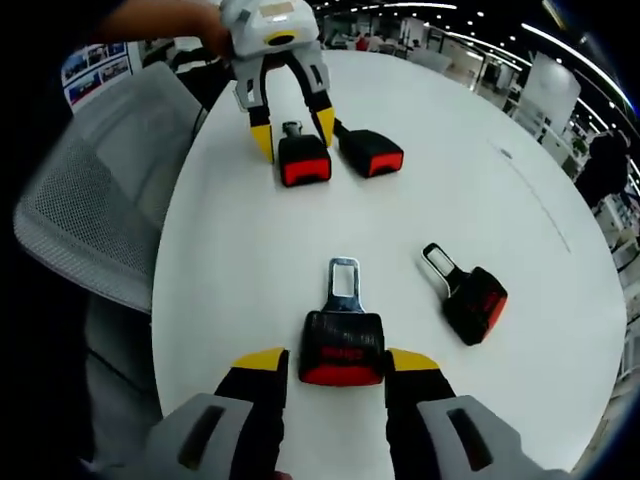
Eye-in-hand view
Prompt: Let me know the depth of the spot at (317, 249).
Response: Maybe 18.1 centimeters.

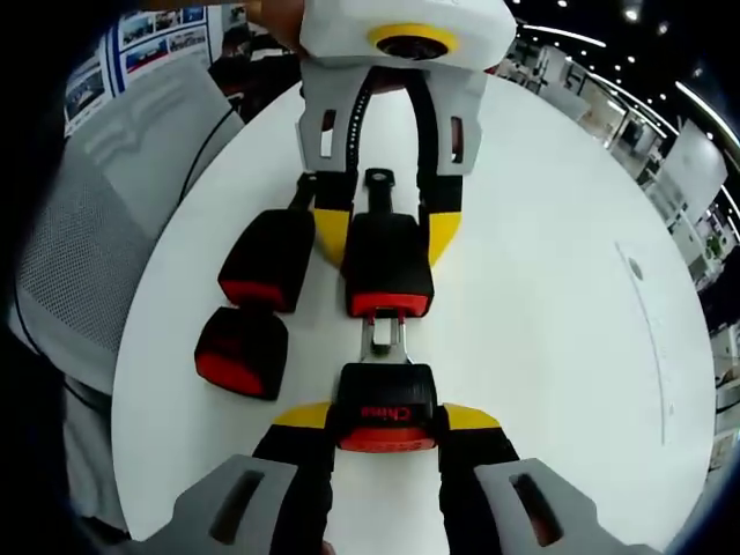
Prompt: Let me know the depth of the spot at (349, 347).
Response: Maybe 15.2 centimeters.

